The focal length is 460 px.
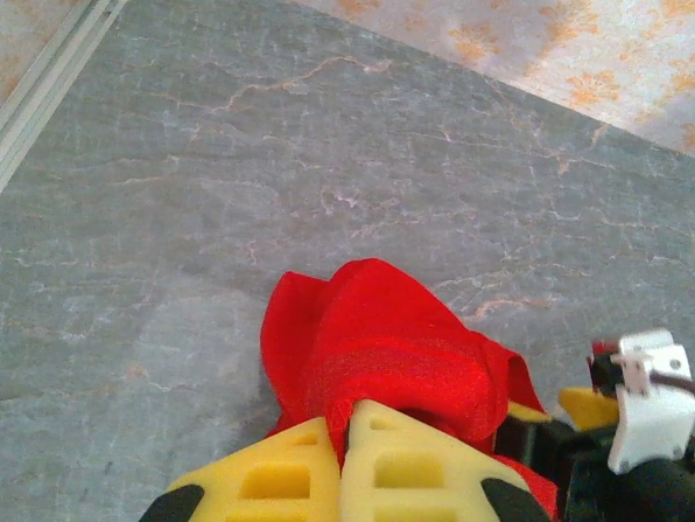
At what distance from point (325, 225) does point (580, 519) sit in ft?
0.978

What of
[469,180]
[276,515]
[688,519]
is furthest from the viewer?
[469,180]

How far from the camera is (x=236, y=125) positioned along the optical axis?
0.457 meters

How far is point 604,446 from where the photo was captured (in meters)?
0.278

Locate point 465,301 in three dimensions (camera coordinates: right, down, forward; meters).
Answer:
(0.114, 0.039, 0.444)

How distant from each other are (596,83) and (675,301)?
0.250 metres

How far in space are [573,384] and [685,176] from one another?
304 millimetres

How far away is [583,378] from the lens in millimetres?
443

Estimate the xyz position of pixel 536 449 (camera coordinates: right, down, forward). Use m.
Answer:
(0.124, 0.123, 0.301)

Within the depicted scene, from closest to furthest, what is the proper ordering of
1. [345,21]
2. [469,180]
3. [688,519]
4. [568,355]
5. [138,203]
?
[688,519]
[138,203]
[568,355]
[469,180]
[345,21]

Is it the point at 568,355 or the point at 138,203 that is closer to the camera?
the point at 138,203

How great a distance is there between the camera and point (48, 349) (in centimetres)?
36.3

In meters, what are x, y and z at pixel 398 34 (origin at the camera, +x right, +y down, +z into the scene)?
(0.058, -0.258, 0.521)

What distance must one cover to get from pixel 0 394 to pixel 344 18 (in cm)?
49.7

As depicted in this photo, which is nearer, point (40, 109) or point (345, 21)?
point (40, 109)

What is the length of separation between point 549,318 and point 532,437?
0.182m

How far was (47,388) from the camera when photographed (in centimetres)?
35.5

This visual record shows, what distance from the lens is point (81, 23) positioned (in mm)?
484

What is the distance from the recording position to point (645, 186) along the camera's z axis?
1.741 feet

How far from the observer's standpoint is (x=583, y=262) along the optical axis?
48.3 cm

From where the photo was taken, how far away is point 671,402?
10.61 inches

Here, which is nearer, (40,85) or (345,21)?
(40,85)

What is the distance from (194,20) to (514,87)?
1.215 ft
